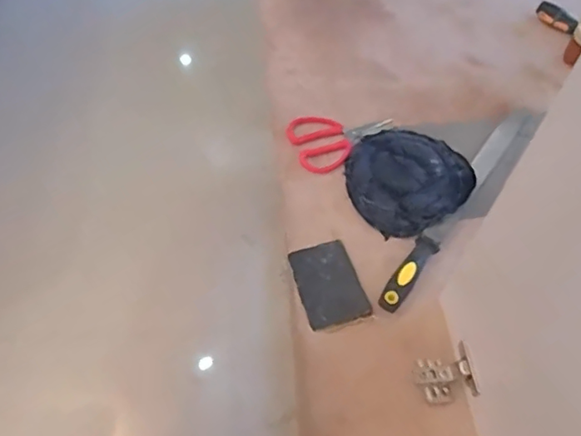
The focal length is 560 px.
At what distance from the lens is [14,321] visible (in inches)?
59.76

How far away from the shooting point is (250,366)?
4.558 feet

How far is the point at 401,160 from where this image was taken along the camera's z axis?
80.4 centimetres

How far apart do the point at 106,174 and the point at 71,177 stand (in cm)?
9.8

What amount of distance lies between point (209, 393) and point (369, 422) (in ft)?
2.726

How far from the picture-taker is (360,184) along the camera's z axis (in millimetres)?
772

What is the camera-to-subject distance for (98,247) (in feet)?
5.236

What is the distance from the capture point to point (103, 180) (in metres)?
1.654

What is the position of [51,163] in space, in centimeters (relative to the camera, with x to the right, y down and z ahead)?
(-71.6, -16.3, 169.0)

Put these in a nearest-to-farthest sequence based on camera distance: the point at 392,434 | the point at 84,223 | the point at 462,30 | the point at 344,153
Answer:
the point at 392,434, the point at 344,153, the point at 462,30, the point at 84,223

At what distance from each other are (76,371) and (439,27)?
3.867ft

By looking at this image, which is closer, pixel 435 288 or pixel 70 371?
pixel 435 288

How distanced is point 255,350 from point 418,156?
78.2 cm

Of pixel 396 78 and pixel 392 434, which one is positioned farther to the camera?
pixel 396 78

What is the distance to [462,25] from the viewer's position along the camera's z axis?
955mm

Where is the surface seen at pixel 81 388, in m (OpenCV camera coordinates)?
(-0.525, 0.429, 1.421)

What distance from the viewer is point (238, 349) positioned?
4.654ft

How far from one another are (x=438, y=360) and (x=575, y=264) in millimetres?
207

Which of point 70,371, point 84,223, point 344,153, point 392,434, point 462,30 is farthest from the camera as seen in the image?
point 84,223

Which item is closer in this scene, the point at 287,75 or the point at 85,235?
the point at 287,75

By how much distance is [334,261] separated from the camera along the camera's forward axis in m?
0.727

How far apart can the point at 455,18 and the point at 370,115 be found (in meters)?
0.260

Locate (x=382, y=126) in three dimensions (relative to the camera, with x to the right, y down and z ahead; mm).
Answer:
(140, -140, 858)
